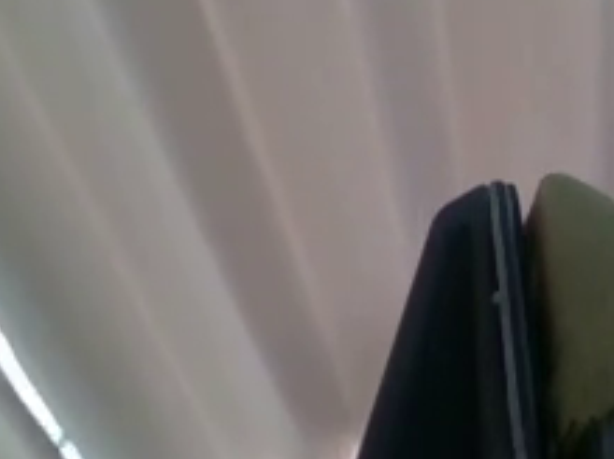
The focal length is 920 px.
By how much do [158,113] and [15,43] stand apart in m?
0.116

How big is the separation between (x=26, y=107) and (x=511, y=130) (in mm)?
445

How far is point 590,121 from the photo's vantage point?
919 millimetres

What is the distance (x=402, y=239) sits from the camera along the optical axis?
0.908m

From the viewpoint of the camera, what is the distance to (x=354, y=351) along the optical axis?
102.0 cm

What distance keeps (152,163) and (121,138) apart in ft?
0.109

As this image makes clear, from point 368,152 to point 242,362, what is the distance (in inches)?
10.47

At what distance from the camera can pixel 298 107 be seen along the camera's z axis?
2.677ft

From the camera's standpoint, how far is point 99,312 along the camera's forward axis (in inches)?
35.02

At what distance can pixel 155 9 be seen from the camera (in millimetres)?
733

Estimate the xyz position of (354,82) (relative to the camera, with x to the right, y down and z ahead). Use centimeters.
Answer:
(4.3, -12.7, 79.7)

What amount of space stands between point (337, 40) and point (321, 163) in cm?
12.9

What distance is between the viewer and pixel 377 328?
998 millimetres

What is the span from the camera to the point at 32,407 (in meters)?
0.905

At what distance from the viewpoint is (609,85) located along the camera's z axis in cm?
90.2

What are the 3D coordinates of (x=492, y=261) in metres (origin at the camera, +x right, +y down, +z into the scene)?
(0.023, 0.004, 0.112)

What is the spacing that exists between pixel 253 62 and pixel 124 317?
28.3 cm

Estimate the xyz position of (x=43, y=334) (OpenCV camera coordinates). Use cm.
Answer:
(-23.4, 9.6, 86.7)
